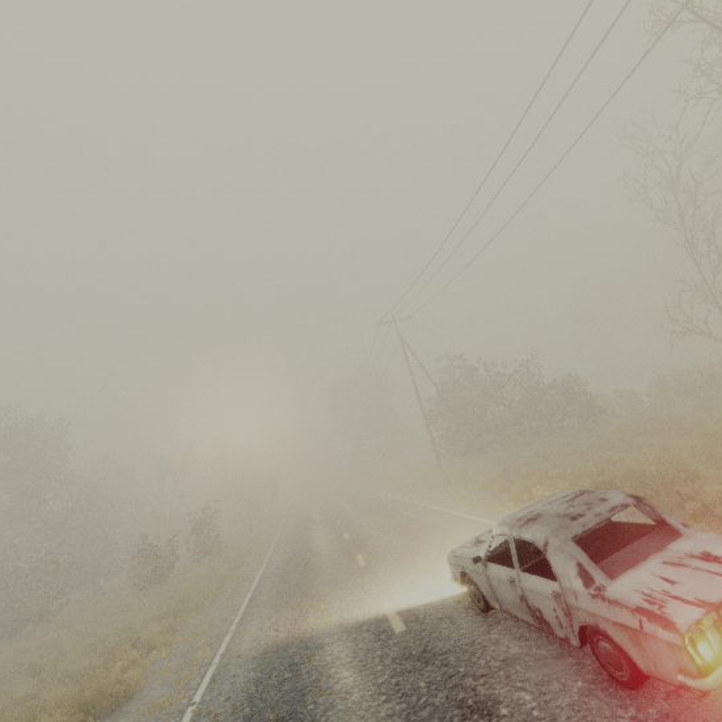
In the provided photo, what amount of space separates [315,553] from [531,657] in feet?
40.3

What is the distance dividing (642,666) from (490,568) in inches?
87.9

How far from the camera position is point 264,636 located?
9104 mm

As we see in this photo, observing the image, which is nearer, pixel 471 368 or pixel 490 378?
pixel 490 378

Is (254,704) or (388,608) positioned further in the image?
(388,608)

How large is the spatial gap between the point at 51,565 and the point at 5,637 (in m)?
5.27

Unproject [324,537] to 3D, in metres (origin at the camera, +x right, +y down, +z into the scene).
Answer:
(-1.55, 7.90, 18.56)

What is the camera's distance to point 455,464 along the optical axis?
2728 cm

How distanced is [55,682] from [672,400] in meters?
27.6

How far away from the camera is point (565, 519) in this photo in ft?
15.0

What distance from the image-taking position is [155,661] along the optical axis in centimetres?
1109

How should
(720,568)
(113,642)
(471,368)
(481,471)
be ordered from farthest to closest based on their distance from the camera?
(471,368) → (481,471) → (113,642) → (720,568)

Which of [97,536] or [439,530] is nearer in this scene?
[439,530]

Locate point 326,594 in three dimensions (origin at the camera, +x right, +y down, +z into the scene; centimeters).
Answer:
(-79, 572, 1018)

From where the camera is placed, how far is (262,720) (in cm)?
574

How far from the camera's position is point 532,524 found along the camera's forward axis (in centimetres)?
479

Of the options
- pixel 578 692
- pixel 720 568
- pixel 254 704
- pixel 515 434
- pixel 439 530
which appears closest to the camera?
pixel 720 568

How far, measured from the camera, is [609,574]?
4009 millimetres

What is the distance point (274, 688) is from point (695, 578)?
240 inches

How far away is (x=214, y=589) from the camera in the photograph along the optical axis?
656 inches

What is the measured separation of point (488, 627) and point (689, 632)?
333cm

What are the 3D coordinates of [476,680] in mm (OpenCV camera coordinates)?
(1338, 3683, 4695)
